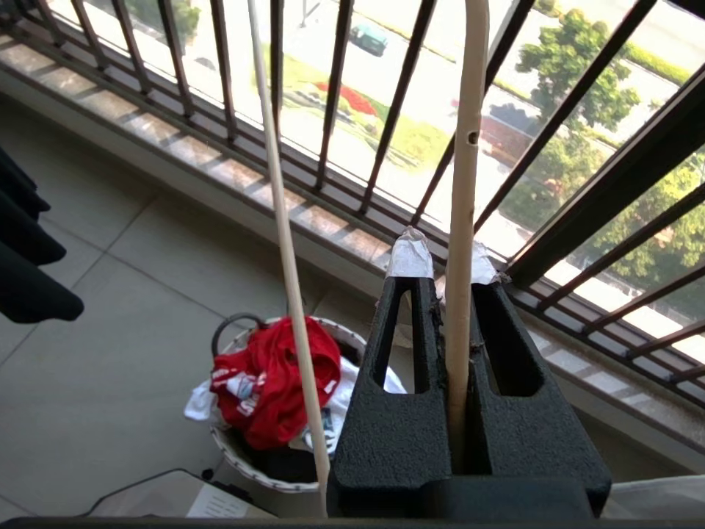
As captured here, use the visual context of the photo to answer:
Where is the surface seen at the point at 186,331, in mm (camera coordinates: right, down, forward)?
(-453, 184, 1357)

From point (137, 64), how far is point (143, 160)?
0.274 m

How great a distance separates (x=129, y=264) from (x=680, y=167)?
1.351 m

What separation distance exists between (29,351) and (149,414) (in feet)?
1.146

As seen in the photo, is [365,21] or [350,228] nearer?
[365,21]

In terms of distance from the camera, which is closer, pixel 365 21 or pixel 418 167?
pixel 365 21

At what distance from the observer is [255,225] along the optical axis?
1.354m

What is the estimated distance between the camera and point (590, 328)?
1.089 metres

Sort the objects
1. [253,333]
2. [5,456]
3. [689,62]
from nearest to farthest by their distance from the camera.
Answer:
[689,62]
[253,333]
[5,456]

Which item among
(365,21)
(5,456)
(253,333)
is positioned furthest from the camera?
(5,456)

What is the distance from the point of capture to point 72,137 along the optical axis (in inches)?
60.39

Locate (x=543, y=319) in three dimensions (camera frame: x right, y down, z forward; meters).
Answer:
(0.465, 0.135, 1.129)

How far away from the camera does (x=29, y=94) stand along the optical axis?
1.405 metres

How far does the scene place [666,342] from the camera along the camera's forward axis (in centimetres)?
101.1

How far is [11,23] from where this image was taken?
130.4 centimetres

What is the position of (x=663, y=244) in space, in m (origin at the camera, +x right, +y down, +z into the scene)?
(0.573, -0.037, 0.831)

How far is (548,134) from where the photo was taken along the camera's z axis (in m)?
0.758

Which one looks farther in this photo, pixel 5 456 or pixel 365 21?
pixel 5 456

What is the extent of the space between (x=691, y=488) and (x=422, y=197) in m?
0.698

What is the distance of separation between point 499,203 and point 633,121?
0.974 ft

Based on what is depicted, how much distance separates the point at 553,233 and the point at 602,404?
0.545m

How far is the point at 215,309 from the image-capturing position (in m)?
1.384

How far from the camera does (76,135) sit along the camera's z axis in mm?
1523
